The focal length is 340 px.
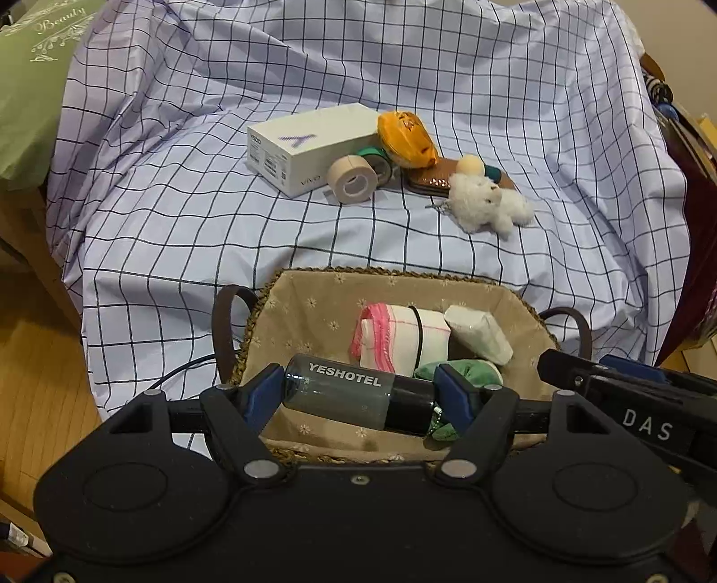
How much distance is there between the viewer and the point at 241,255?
282mm

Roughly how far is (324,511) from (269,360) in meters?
0.184

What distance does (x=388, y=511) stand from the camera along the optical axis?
49mm

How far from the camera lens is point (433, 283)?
30.3cm

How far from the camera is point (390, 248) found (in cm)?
31.2

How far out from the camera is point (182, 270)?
273mm

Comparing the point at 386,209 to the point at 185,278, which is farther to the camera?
the point at 386,209

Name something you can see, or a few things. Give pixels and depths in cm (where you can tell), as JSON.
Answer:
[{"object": "checked cloth", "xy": [179, 224], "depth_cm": 30.2}, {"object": "green cushion", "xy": [27, 81]}, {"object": "woven basket", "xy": [296, 314], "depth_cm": 28.9}, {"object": "white box", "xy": [309, 145], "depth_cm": 31.6}, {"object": "grey YESHOTEL bottle", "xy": [340, 388], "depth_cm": 12.7}, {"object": "white plush lamb", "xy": [486, 204], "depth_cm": 31.3}]

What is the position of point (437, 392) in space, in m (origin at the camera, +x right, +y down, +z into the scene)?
(0.030, 0.040, 0.127)

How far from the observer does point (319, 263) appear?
297 mm

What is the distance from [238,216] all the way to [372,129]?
0.189 metres

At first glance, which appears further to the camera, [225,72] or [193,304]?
[225,72]

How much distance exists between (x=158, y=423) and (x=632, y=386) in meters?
0.153

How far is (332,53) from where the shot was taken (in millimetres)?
468

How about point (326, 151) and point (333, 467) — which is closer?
point (333, 467)

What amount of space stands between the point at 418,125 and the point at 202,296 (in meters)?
0.283

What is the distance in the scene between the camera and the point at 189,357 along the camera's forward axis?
0.954ft

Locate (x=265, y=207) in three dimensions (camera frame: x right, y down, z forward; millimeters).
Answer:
(-97, -86, 322)
